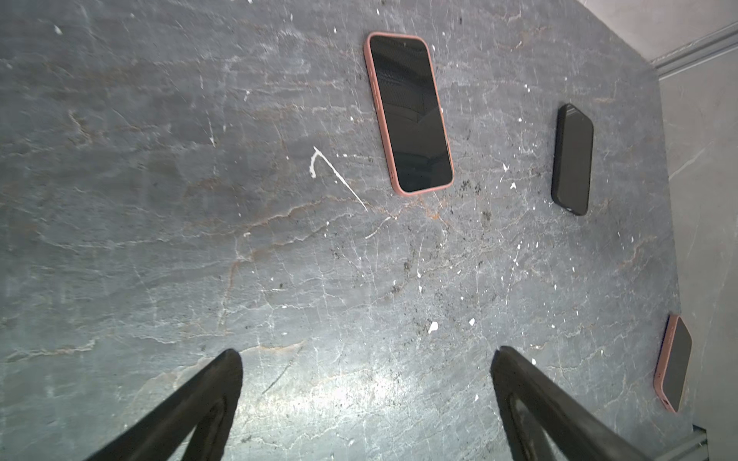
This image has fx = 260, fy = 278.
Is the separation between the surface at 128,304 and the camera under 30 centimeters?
Yep.
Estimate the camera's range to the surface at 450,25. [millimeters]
311 millimeters.
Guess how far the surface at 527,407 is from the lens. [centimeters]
7 centimeters.
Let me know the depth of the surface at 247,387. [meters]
0.18 meters.
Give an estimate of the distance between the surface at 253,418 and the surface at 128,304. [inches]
4 inches.
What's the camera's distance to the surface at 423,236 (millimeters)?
263 millimeters.
